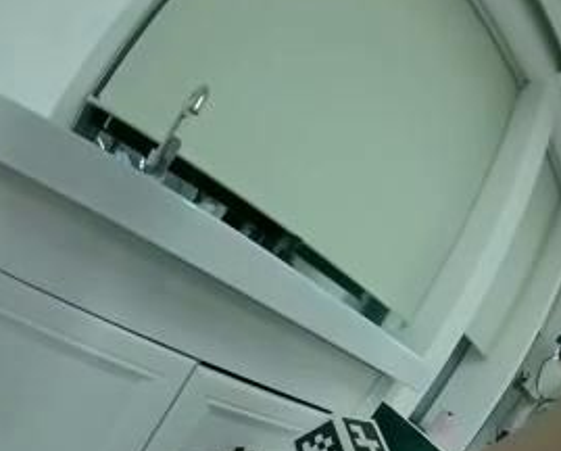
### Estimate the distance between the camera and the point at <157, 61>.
85.5 centimetres

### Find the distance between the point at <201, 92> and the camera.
58.8 centimetres

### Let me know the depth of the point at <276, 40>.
101.3 centimetres

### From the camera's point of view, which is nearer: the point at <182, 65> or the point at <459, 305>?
The point at <182, 65>

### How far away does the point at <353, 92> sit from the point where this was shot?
116.3 centimetres

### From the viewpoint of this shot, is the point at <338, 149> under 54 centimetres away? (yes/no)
No

